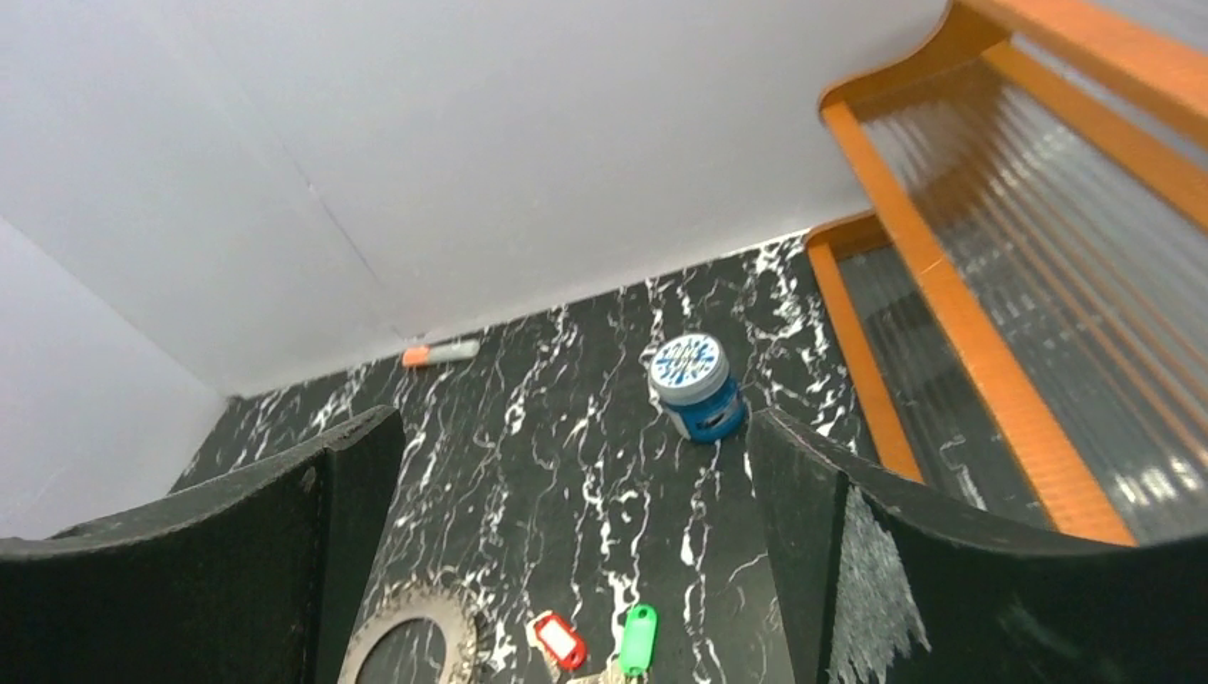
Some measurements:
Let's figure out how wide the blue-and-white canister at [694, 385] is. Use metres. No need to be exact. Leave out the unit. 0.06
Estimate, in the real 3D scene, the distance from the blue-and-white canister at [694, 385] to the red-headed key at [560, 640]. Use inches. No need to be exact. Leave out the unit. 8
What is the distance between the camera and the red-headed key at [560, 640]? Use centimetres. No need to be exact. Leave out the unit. 45
